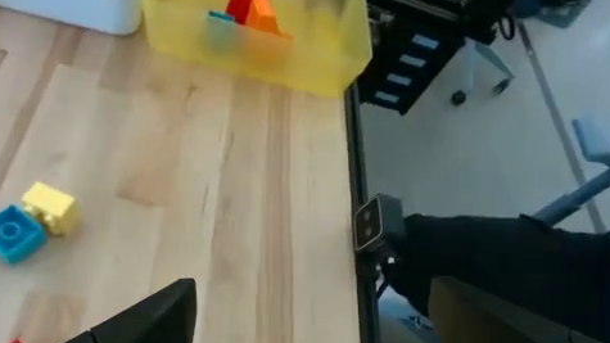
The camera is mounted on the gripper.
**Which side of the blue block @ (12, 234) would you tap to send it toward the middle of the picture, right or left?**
left

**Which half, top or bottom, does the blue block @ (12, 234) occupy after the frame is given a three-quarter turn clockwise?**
bottom

